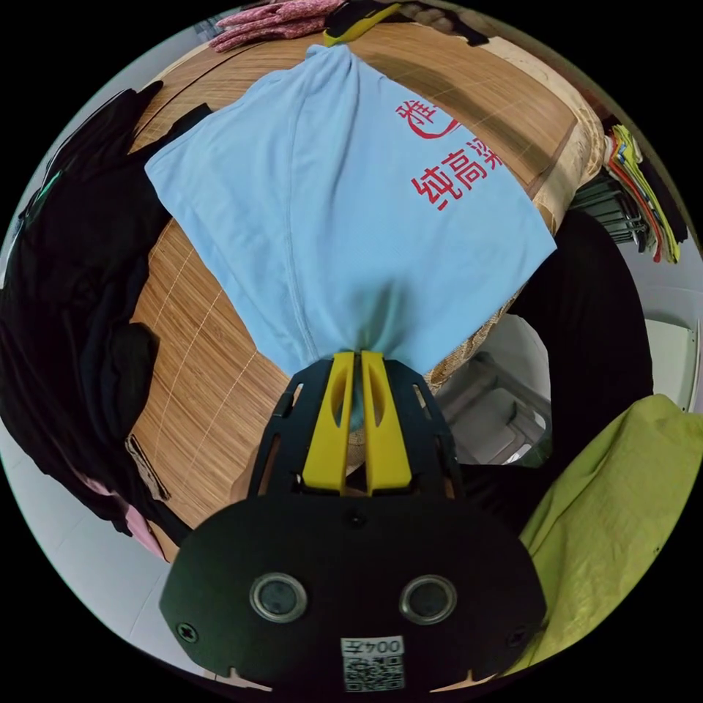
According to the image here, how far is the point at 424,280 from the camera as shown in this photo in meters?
0.17

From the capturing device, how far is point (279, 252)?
0.16m

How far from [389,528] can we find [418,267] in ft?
0.60

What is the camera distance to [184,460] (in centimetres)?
22.3

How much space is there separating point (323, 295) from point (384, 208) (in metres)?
0.10

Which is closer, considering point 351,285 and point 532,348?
point 351,285

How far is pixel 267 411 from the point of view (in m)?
0.20

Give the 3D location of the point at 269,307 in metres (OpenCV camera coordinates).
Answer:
(-0.075, -0.045, 0.171)

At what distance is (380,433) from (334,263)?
0.468 feet

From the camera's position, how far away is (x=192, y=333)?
0.626 feet

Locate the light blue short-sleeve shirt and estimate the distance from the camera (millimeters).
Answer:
[351,198], 148 millimeters

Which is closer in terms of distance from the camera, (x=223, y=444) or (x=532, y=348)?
(x=223, y=444)

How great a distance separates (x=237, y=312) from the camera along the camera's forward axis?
0.18 m

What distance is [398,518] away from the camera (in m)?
0.05

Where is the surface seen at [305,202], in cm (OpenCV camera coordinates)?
(-4.2, -13.6, 14.8)

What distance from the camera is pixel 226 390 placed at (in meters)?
0.20

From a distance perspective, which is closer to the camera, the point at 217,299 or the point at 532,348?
the point at 217,299

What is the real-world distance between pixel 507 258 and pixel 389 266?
127mm

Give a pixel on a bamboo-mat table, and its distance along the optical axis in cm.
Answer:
[198, 366], 19.7 cm
